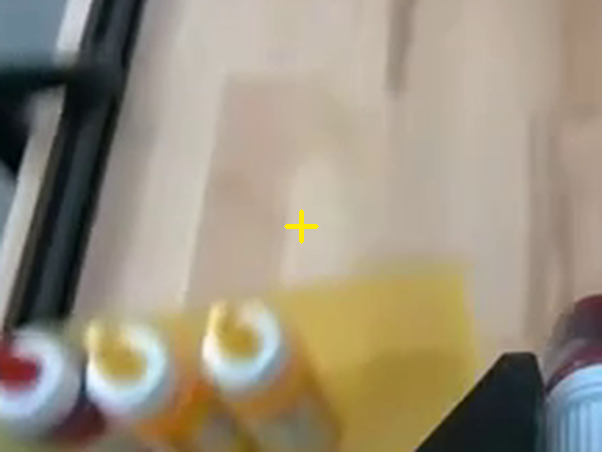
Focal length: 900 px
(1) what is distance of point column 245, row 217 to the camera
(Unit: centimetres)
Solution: 46.4 centimeters.
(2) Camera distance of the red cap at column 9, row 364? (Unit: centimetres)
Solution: 33.4 centimeters.
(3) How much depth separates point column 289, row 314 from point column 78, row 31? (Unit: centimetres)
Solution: 8.8 centimeters.
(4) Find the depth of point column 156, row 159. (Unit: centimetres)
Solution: 49.2 centimeters.
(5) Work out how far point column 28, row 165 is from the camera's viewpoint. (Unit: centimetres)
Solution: 49.3 centimeters.
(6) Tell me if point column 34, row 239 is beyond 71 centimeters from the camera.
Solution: No.
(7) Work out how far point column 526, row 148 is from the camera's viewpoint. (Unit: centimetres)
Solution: 44.9 centimeters.
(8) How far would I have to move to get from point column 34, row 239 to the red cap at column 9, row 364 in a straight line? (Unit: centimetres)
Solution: 14.1 centimeters.
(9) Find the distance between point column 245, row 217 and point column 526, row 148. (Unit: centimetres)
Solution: 14.4 centimeters.
